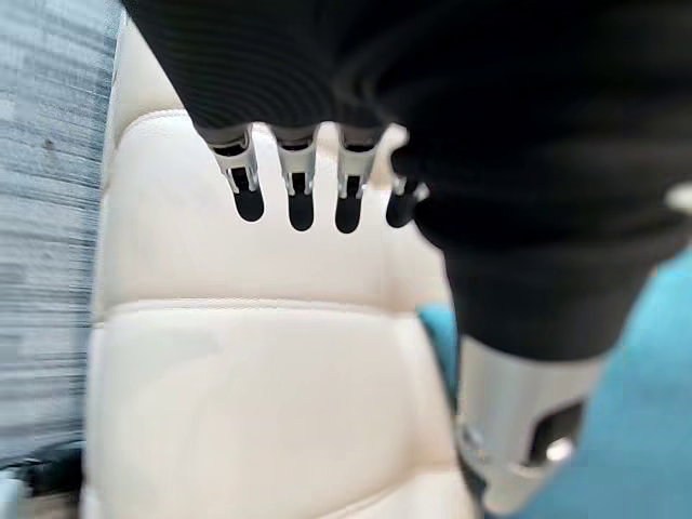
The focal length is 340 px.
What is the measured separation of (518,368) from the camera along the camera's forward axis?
0.203 feet

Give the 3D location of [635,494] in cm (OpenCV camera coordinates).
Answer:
(26.0, 19.9, 30.8)

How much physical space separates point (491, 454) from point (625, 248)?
0.05 m

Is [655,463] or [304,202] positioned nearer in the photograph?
[304,202]

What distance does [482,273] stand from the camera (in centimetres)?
5.6

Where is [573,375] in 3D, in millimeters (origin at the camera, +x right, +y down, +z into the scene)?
(39, 17, 60)

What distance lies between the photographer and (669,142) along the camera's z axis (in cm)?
4.1

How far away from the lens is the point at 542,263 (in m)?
0.05

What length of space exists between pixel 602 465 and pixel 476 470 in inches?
13.46

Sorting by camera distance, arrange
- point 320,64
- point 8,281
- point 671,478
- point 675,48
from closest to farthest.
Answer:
point 675,48, point 320,64, point 671,478, point 8,281

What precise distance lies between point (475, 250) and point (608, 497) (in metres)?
0.40

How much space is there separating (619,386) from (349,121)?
38.2 centimetres

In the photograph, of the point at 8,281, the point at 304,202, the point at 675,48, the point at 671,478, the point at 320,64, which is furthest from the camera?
the point at 8,281

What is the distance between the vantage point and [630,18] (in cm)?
3.4

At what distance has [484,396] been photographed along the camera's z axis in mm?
71

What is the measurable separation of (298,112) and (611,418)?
0.40 m

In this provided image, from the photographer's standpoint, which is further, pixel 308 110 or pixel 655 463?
pixel 655 463

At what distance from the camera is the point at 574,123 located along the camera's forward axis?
41 millimetres

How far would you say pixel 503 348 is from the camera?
0.06 metres

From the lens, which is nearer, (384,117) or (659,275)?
(384,117)

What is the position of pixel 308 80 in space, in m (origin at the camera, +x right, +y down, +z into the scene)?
(-0.009, -0.040, 0.069)

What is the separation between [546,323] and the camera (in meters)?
0.06

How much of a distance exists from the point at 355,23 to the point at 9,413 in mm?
599
